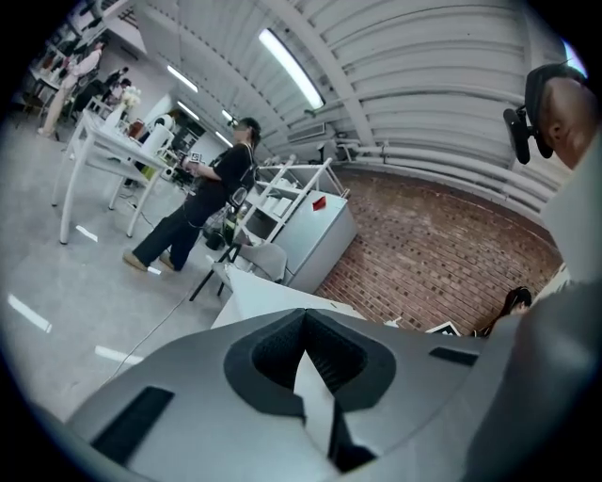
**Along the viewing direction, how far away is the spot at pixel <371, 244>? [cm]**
164.4 centimeters

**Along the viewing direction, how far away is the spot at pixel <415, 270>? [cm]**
122.1 centimeters

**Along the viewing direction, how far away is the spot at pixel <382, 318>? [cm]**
120.4 centimeters

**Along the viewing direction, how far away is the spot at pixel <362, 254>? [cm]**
164.6 centimeters

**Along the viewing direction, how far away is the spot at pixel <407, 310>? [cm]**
110.5 centimeters

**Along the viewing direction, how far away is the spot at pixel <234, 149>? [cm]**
95.6 centimeters

